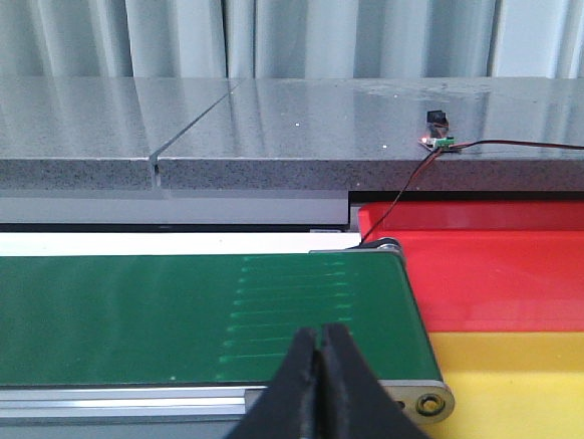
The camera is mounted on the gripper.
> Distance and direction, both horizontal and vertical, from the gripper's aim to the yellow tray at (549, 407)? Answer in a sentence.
Move 6.1 in right and 6.4 in down to align with the yellow tray at (549, 407).
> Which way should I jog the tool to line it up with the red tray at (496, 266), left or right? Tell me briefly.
Confirmed: right.
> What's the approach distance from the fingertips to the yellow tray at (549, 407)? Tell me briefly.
About 7.1 in, forward only.
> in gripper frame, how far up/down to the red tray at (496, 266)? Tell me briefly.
Shift 5.8 in down.
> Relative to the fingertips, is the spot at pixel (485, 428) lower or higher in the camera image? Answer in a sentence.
In the camera image, the spot at pixel (485, 428) appears lower than the fingertips.
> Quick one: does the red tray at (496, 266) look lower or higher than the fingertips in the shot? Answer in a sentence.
In the shot, the red tray at (496, 266) appears higher than the fingertips.
